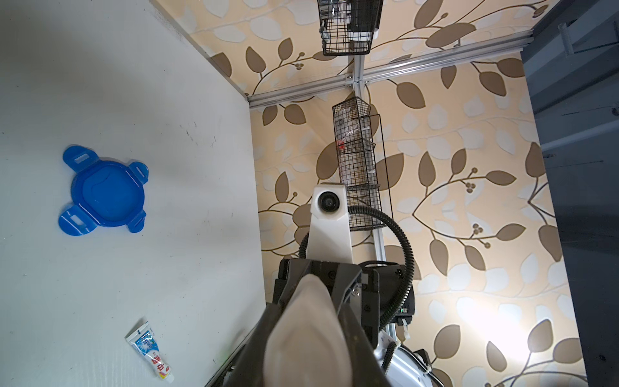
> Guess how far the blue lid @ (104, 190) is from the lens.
28.6 cm
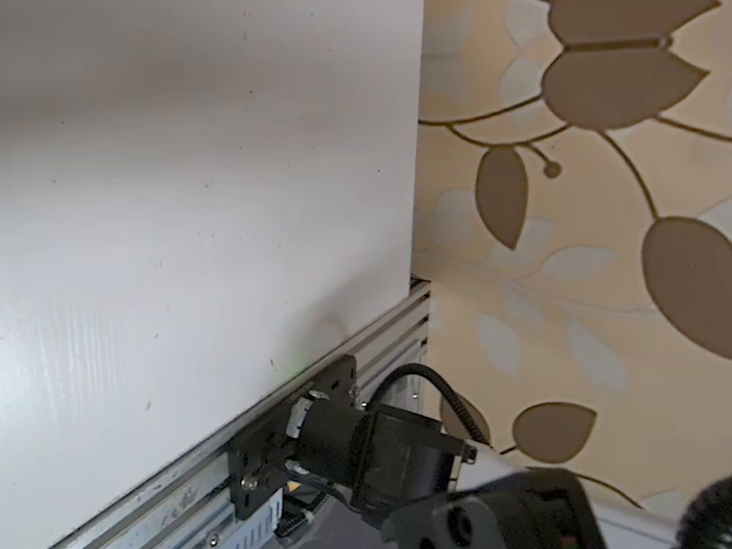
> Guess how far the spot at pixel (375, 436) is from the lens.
49.3 cm
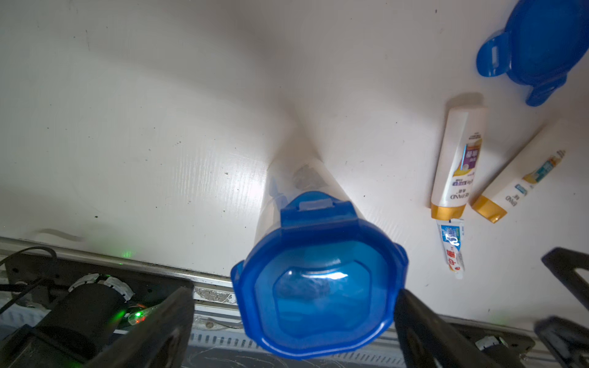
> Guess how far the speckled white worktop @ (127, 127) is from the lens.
19.8 cm
